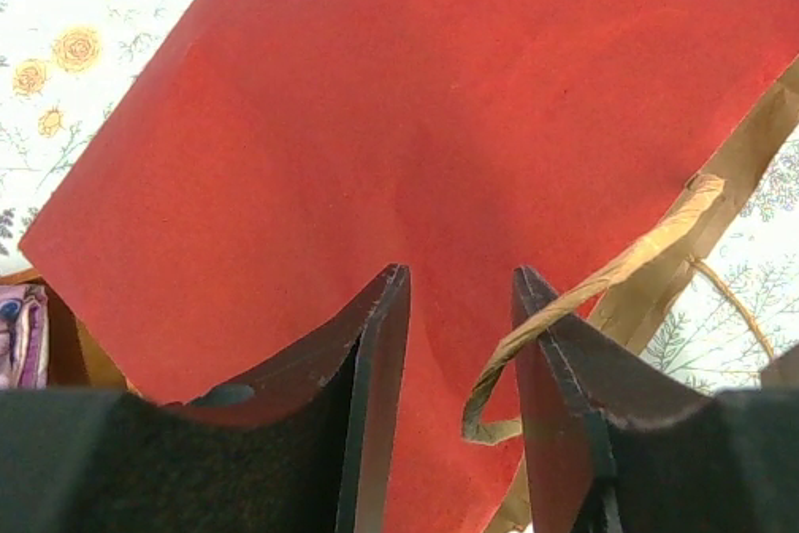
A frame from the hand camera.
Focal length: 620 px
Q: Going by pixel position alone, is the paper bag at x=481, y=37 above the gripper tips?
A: Yes.
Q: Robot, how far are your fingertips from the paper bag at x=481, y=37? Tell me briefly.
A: 123 mm, roughly.
